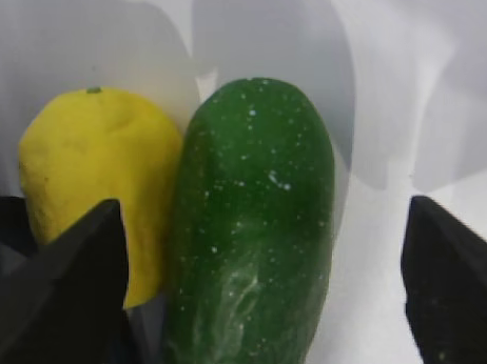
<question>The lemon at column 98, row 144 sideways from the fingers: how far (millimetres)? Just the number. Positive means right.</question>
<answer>-43</answer>
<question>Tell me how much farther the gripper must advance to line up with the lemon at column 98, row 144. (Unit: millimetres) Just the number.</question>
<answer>25</answer>
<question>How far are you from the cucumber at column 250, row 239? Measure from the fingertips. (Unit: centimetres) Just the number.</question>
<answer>0.3</answer>
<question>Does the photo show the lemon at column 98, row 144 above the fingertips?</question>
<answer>yes</answer>
